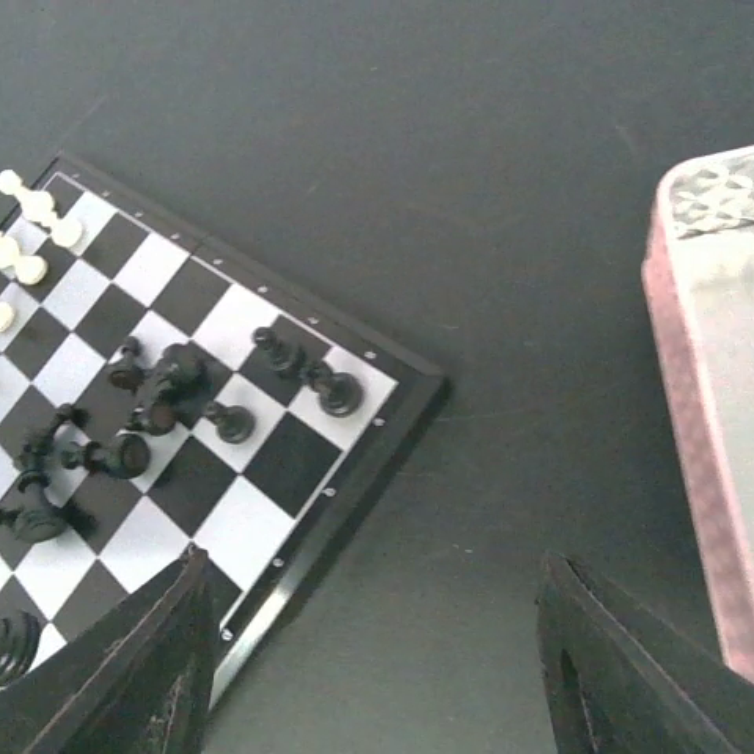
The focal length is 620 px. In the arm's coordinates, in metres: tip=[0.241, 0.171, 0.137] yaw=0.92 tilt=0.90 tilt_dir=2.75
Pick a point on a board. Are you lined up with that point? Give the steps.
Board: pixel (267, 501)
Spot straight below the gripper: (493, 619)
Error right in the image ~ -0.080 m
Error up in the image ~ 0.042 m
Image right, in the arm's axes = (cos(yaw), sin(yaw)) = (cos(0.92), sin(0.92)) = (0.606, 0.796)
Image up, in the arm's axes = (-sin(yaw), cos(yaw)) = (-0.796, 0.606)
Move = error right * image right + error up * image up = -0.080 * (0.606, 0.796) + 0.042 * (-0.796, 0.606) = (-0.082, -0.038) m
New position = tip + move = (0.241, 0.171) + (-0.082, -0.038) = (0.159, 0.133) m
Length of the move = sqrt((-0.082)**2 + (-0.038)**2) = 0.090 m
Lined up (within 0.02 m)? 0.090 >= 0.02, so no
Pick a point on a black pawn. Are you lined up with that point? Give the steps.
Black pawn: pixel (233, 423)
Spot straight below the gripper: (493, 619)
Error right in the image ~ -0.091 m
Error up in the image ~ 0.072 m
Image right, in the arm's axes = (cos(yaw), sin(yaw)) = (cos(0.92), sin(0.92)) = (0.606, 0.796)
Image up, in the arm's axes = (-sin(yaw), cos(yaw)) = (-0.796, 0.606)
Move = error right * image right + error up * image up = -0.091 * (0.606, 0.796) + 0.072 * (-0.796, 0.606) = (-0.112, -0.029) m
New position = tip + move = (0.241, 0.171) + (-0.112, -0.029) = (0.129, 0.142) m
Length of the move = sqrt((-0.112)**2 + (-0.029)**2) = 0.116 m
Lined up (within 0.02 m)? 0.116 >= 0.02, so no
